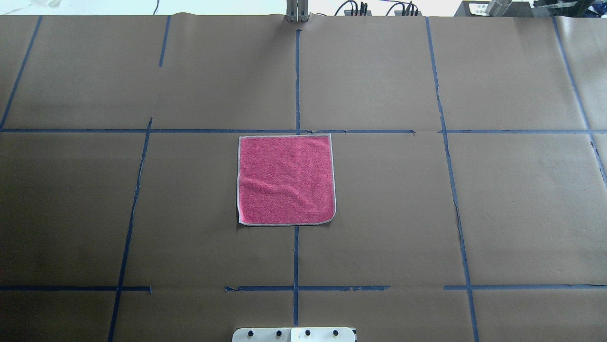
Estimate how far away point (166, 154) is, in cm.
86.8
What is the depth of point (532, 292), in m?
0.76
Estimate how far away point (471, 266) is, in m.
0.78
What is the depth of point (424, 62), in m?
0.98
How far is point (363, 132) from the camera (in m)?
0.90
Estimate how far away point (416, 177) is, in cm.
85.6
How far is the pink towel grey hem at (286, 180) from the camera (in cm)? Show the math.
True size: about 24.7 cm
Endpoints: (237, 181), (334, 179)
Apparent size = sqrt((334 - 237)^2 + (181 - 179)^2) = 97 px
Focal length: about 330 px
Depth = focal length * true size / apparent size = 330 * 24.7 / 97 = 84.0 cm
